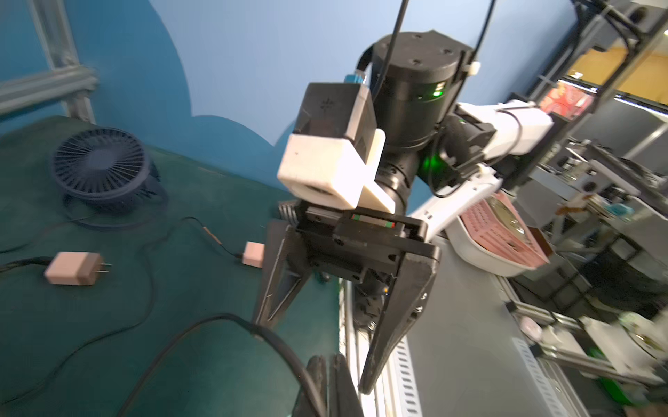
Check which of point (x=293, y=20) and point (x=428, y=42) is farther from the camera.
point (x=293, y=20)

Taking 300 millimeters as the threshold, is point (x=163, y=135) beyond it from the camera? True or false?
true

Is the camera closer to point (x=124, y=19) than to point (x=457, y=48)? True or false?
false

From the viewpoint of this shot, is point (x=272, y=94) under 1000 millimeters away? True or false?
true

